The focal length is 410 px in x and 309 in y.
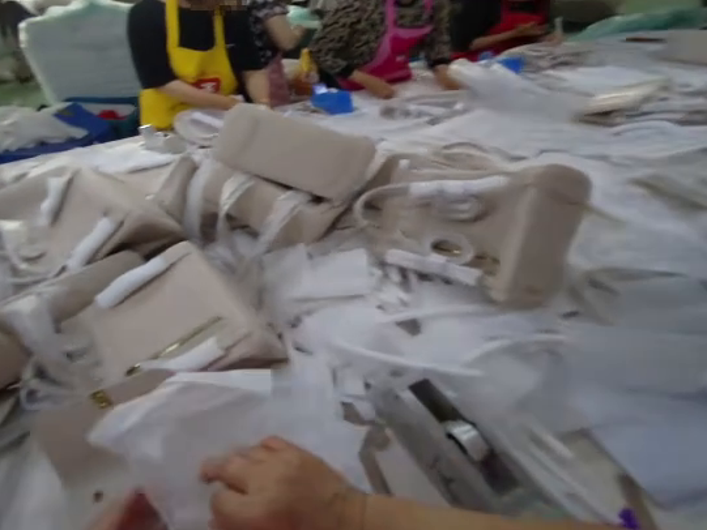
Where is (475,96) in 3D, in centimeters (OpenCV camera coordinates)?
(39.7, -74.8, 140.0)

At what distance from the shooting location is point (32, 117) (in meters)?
1.883

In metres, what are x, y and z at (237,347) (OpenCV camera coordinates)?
(-0.148, 0.137, 0.520)

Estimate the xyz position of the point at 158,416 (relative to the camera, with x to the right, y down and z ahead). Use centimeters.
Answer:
(-16.9, 17.3, 35.2)

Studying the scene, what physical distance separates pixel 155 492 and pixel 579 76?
1953mm

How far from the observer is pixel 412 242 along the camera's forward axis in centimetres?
68.5

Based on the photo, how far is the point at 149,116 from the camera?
4.246 ft

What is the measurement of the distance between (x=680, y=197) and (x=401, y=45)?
3.745 feet

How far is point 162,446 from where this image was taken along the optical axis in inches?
14.10

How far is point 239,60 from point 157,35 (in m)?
0.300

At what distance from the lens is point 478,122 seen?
47.64 inches

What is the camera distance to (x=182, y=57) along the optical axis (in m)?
1.092

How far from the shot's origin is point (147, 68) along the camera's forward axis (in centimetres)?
109.0

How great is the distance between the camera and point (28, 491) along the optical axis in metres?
0.478

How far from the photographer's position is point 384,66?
1588 millimetres

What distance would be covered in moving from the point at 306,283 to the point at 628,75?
5.308ft

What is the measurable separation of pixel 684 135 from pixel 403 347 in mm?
1148

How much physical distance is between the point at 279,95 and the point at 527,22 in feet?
4.299
